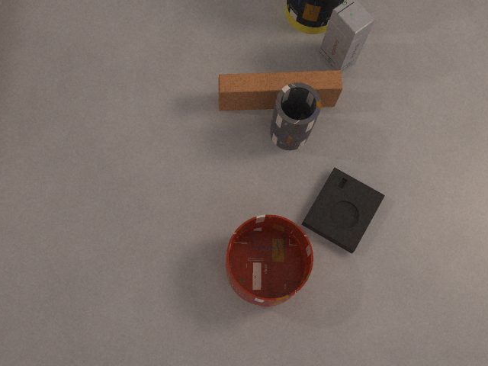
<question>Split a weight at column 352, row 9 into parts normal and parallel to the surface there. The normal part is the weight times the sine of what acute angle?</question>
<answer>Around 90 deg.</answer>
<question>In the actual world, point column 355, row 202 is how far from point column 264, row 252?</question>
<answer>Around 4 inches.</answer>
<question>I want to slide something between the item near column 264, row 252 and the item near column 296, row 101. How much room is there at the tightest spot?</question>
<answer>Around 3 inches.</answer>
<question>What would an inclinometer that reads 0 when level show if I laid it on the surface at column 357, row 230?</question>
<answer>Around 1 deg.</answer>
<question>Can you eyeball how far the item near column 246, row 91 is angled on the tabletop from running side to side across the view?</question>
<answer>Around 3 deg.</answer>
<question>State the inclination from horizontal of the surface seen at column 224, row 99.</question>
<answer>Around 90 deg.</answer>
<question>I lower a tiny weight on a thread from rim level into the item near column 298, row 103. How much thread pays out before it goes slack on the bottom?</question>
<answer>Around 3 inches.</answer>
